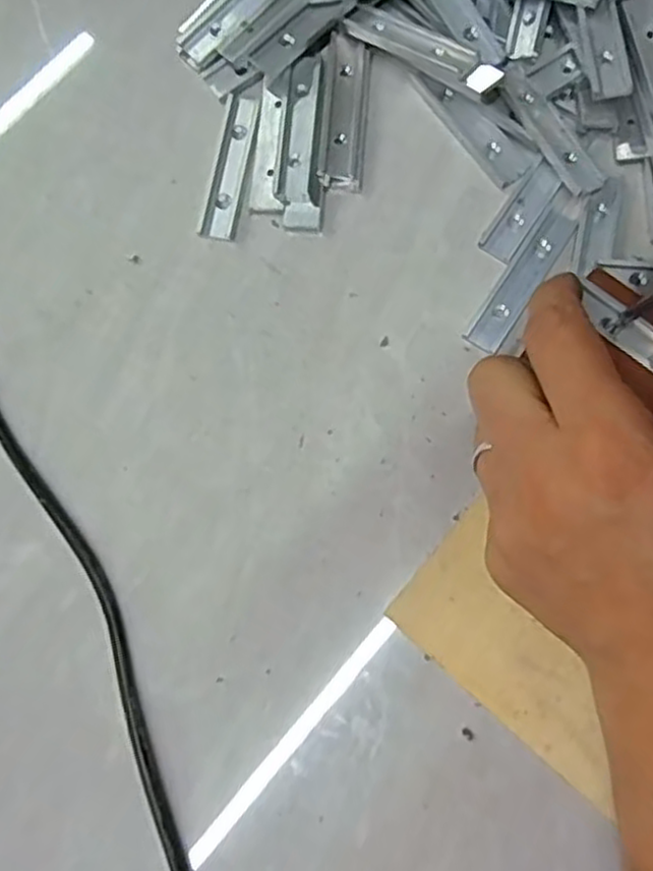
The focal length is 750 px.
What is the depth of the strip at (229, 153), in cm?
38.3
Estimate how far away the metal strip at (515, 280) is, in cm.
36.2
